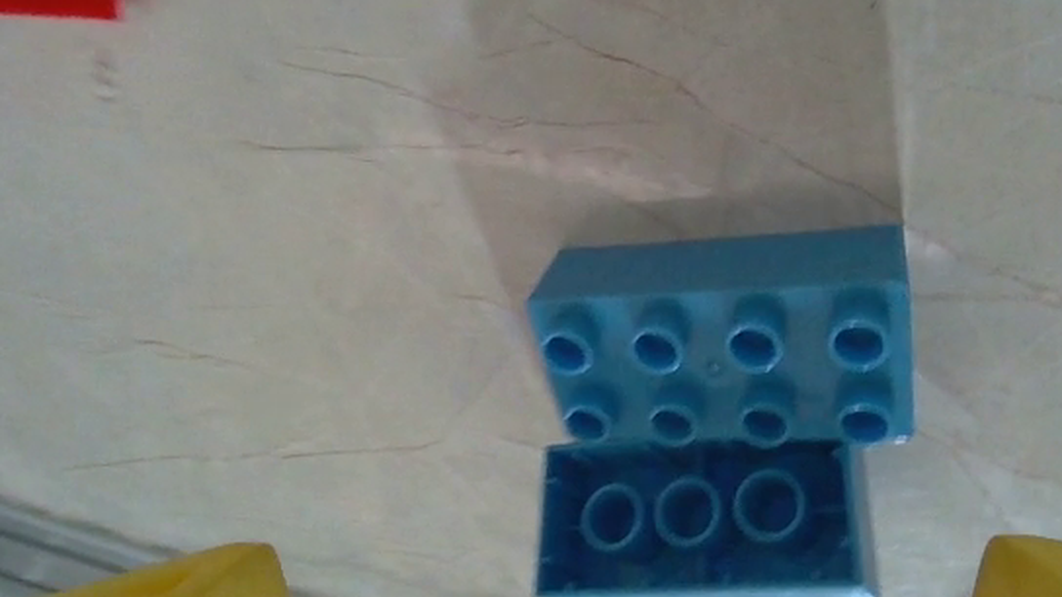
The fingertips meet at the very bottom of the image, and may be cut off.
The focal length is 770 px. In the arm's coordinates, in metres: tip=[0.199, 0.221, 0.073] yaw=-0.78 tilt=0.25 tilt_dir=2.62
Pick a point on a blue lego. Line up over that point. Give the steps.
Blue lego: pixel (717, 523)
Spot straight below the gripper: (687, 370)
Error right in the picture: about 0.007 m
Error up in the picture: about -0.031 m
Picture right, in the arm's axes = (cos(yaw), sin(yaw)) = (cos(-0.78), sin(-0.78)) = (0.711, -0.703)
Picture up, in the arm's axes = (-sin(yaw), cos(yaw)) = (0.703, 0.711)
Move = error right * picture right + error up * picture up = 0.007 * (0.711, -0.703) + (-0.031) * (0.703, 0.711) = (-0.017, -0.027) m
New position = tip + move = (0.199, 0.221) + (-0.017, -0.027) = (0.182, 0.194) m
Distance to move = sqrt((-0.017)^2 + (-0.027)^2) = 0.032 m
Already lined up (within 0.02 m)? 0.032 >= 0.02, so no
